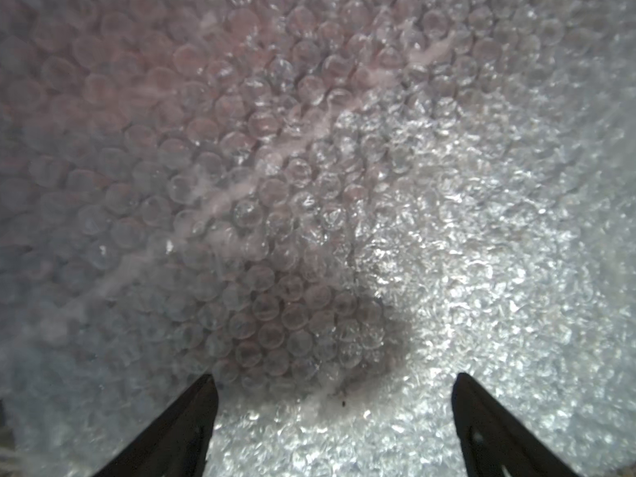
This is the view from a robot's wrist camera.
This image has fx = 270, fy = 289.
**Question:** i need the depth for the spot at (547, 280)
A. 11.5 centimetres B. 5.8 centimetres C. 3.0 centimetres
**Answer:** A

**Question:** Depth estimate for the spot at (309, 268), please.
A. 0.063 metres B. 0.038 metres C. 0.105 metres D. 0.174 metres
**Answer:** C

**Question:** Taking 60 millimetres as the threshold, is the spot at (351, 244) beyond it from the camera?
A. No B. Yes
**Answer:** B

